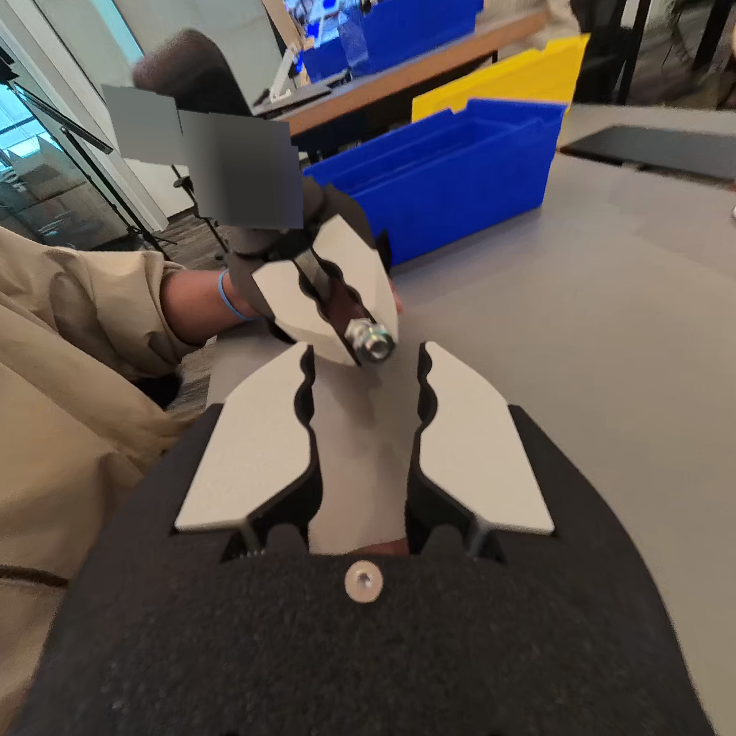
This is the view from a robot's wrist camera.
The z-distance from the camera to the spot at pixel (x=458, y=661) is 4.1 centimetres.
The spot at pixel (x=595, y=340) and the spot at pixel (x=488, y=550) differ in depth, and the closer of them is the spot at pixel (x=488, y=550).
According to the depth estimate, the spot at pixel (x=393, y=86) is 62.6 centimetres from the camera.
